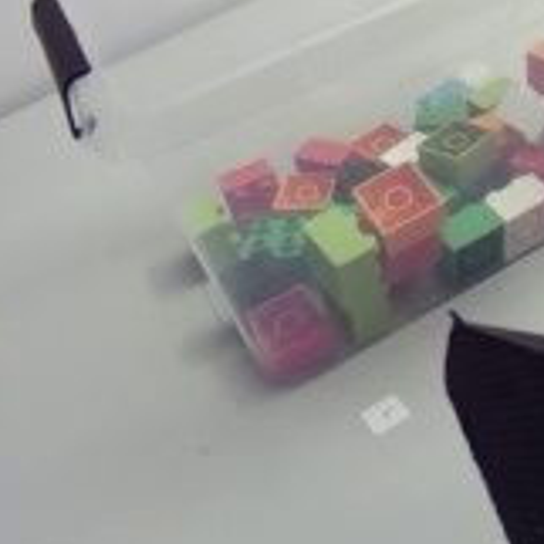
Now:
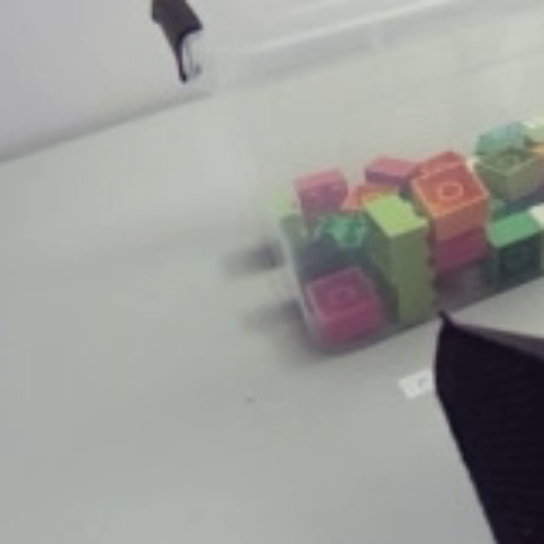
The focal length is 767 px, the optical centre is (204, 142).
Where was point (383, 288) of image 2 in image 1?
[334, 313]
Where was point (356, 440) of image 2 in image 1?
[323, 487]
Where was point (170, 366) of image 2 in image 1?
[112, 409]
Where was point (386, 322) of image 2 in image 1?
[343, 345]
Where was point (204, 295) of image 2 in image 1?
[138, 317]
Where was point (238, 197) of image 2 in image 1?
[160, 190]
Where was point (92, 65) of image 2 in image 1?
out of view
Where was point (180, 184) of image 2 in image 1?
[97, 177]
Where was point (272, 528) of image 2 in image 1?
out of view
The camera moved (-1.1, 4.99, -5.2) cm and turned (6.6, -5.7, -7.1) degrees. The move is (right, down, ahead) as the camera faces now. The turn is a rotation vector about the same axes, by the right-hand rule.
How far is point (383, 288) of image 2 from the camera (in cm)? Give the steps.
In image 1: (334, 313)
Lens distortion: small
Without the rotation = (334, 313) rotated by (-6.6, 5.7, 7.1) degrees = (391, 434)
Disparity in y = 434 − 288 = 146 px
Pixels from centre = 434 − 142 = 292 px
Depth = (focal length × move down − pixels from centre × move ahead) / disparity = (767 × 4.99 − 292 × (-5.2)) / 146 = (3827.33 − (-1518.4)) / 146 = 5345.73 / 146 = 36.6 cm
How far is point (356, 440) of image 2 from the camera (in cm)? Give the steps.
In image 1: (323, 487)
Lens distortion: too large to triangulate
Depth ≈ 32.7 cm
